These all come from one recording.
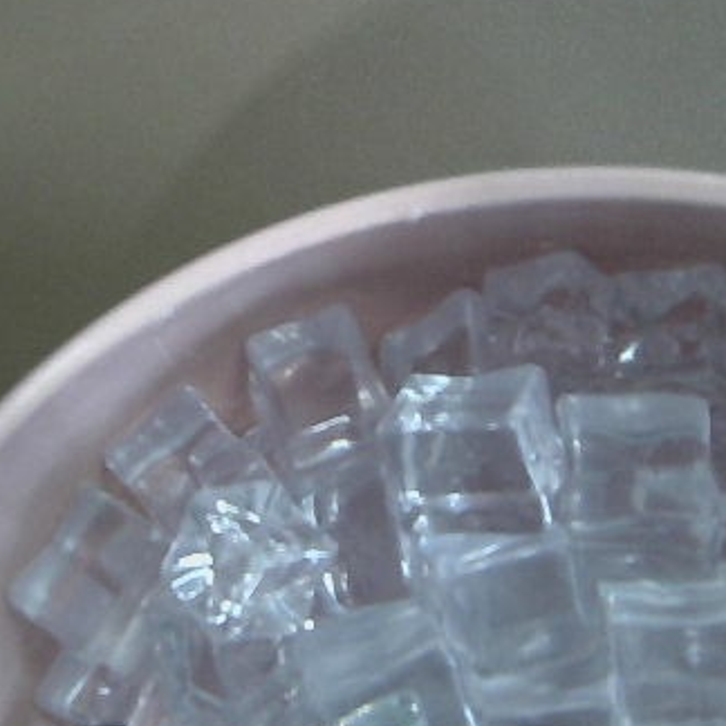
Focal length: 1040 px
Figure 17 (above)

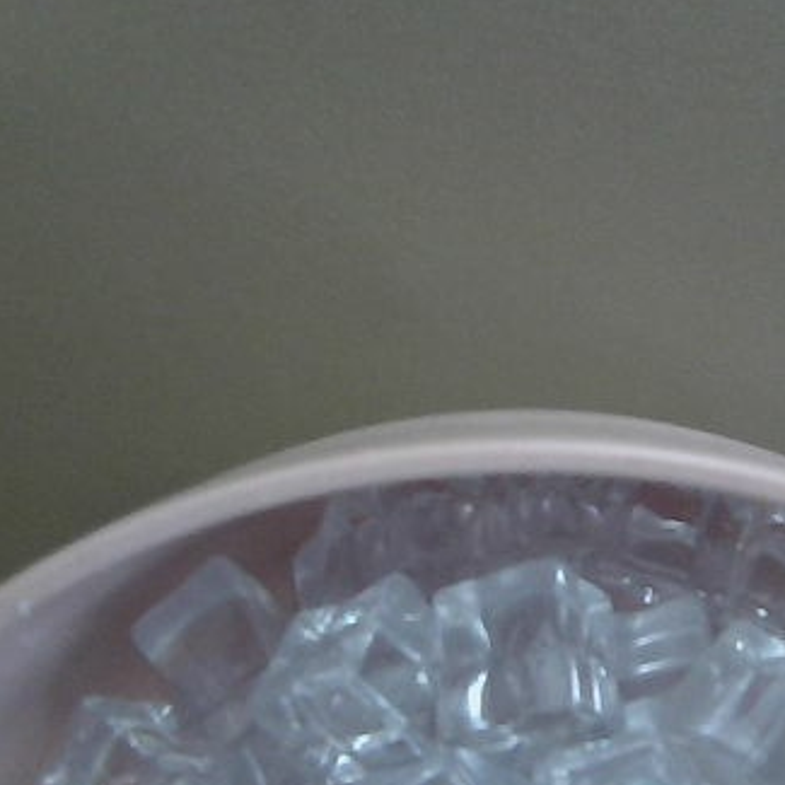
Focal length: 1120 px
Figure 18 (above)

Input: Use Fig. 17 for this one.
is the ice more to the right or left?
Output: right
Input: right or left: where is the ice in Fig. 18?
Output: right
